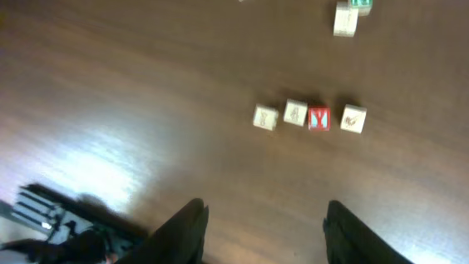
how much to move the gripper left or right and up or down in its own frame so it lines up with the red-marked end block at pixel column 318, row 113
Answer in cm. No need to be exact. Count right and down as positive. (8, 9)
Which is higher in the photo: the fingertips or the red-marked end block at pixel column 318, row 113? the red-marked end block at pixel column 318, row 113
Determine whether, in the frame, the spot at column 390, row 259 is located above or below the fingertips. below
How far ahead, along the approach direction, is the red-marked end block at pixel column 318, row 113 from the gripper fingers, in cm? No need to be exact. 28
